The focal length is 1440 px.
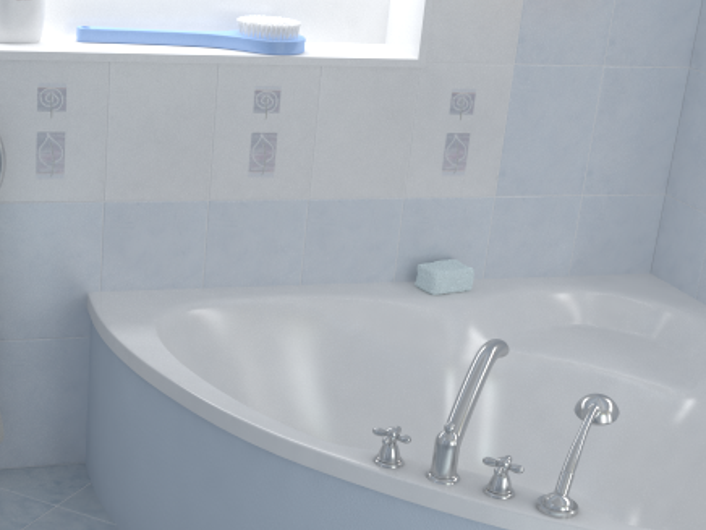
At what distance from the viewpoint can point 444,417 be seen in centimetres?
348

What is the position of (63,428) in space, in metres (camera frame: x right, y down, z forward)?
(-0.70, 0.40, 3.44)

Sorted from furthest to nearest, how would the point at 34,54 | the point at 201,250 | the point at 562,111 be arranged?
the point at 562,111, the point at 201,250, the point at 34,54

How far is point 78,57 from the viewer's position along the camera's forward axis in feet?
10.4

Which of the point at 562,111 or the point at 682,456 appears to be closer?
the point at 682,456

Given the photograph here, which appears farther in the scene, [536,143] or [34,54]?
[536,143]

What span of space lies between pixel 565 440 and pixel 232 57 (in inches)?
47.4

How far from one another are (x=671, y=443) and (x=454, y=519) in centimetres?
97

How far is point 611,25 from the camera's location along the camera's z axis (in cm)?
367

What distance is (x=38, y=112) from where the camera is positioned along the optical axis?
3.18 m

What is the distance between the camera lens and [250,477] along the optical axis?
277cm

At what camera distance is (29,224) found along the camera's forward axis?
3248 mm

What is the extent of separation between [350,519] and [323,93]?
1.17m

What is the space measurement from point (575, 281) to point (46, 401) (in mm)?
1411

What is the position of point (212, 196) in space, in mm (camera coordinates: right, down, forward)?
(-332, -160, 3400)

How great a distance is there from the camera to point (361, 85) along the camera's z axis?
3.46m

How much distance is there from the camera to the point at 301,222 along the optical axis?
11.5ft

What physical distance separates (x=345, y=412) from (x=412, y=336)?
25 cm

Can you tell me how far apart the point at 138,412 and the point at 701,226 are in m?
1.57

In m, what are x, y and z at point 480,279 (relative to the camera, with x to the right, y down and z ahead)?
(0.33, 0.04, 3.75)

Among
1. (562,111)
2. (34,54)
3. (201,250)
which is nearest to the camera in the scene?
(34,54)

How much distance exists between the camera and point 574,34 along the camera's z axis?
363 centimetres
